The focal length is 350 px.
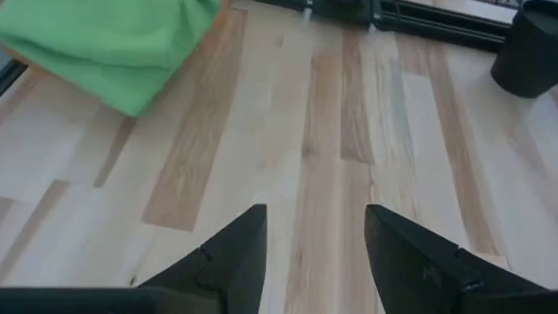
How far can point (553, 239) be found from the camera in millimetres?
358

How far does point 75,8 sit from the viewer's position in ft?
1.113

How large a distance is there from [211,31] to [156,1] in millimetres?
130

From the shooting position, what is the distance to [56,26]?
32.5 centimetres

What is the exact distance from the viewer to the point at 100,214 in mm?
302

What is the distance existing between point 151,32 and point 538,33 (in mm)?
472

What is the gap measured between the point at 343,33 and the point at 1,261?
495 millimetres

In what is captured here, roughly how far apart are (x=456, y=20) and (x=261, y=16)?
13.13 inches

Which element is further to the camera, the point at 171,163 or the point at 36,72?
the point at 36,72

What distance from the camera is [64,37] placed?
0.322 meters

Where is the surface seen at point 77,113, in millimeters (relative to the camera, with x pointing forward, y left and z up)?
(365, 211, 45)

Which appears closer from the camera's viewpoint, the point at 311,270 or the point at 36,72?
the point at 311,270

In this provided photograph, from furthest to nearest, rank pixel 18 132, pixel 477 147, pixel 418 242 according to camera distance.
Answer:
1. pixel 477 147
2. pixel 18 132
3. pixel 418 242

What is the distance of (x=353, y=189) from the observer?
360 millimetres

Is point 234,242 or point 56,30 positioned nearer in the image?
point 234,242

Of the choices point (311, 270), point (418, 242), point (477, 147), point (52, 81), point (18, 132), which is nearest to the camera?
point (418, 242)

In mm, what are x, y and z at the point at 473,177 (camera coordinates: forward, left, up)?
(395, -223, -24)

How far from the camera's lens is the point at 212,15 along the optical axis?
40.5 centimetres

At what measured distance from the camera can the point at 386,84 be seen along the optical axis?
478 millimetres

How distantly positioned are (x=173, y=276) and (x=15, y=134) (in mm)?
365

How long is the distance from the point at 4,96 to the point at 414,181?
443 mm

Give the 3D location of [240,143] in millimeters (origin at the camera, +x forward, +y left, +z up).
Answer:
(374, 40, 14)

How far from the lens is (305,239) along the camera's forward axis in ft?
1.041
